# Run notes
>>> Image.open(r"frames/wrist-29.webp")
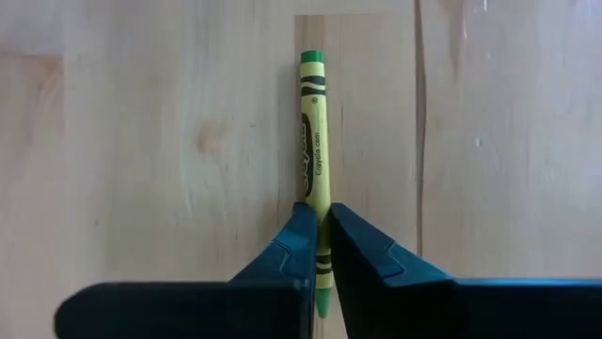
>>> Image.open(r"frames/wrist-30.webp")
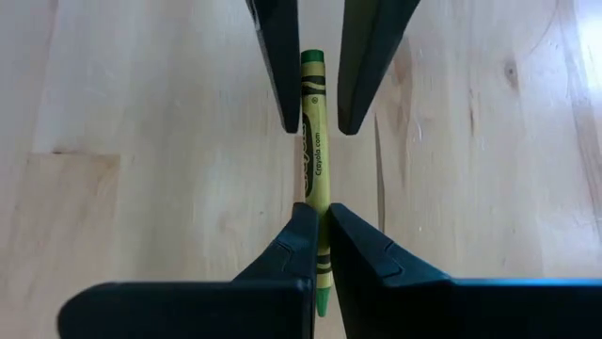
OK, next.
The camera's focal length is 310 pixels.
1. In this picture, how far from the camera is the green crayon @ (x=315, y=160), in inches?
Approximately 4.0 inches.
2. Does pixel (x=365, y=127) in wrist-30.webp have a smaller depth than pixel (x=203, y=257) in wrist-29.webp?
No.
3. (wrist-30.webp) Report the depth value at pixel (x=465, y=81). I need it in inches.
Approximately 6.9 inches.
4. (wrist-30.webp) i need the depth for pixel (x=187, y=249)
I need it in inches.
Approximately 5.8 inches.
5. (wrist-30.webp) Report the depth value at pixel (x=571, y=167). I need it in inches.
Approximately 6.7 inches.
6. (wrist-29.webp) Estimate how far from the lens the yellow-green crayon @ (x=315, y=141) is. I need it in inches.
Approximately 3.6 inches.
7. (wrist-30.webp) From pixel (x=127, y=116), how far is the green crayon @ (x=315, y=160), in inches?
Approximately 4.4 inches.
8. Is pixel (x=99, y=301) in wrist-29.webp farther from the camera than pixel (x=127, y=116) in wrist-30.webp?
No.
